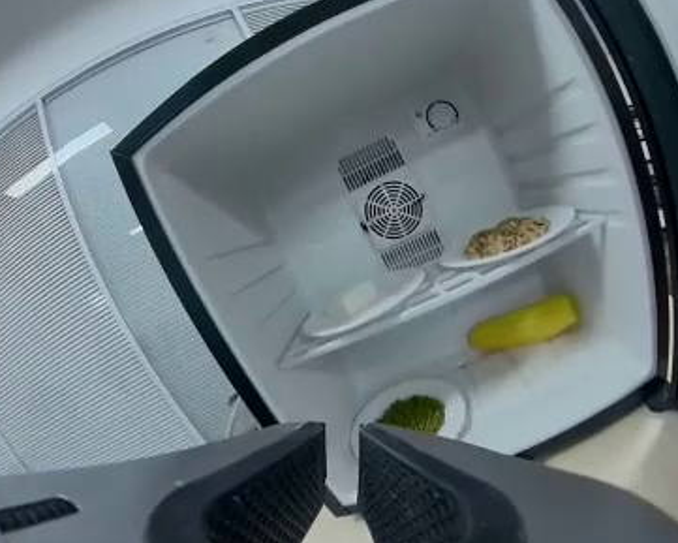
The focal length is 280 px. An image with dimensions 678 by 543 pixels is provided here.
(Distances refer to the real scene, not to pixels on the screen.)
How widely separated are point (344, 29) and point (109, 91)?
1624 mm

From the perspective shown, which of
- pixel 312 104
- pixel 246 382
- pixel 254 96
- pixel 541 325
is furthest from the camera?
pixel 541 325

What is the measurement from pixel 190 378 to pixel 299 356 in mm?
1130

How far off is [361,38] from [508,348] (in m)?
0.410

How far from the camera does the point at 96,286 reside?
1.045m

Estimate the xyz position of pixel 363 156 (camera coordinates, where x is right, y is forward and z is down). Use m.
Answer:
(0.034, 0.384, -0.161)

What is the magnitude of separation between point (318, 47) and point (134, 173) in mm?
186

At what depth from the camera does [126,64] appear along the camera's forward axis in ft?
3.547

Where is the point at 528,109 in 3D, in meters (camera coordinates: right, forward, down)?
(0.199, 0.247, -0.174)

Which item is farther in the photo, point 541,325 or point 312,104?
point 541,325

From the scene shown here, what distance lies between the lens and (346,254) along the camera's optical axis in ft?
1.367

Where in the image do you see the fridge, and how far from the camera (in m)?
(412,209), 0.382 m

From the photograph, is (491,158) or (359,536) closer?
(359,536)

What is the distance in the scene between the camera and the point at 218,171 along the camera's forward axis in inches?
11.75

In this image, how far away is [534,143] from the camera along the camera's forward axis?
0.268 meters

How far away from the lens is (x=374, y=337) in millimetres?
431

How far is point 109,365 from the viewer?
1.050 m

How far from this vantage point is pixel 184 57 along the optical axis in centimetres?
115.5
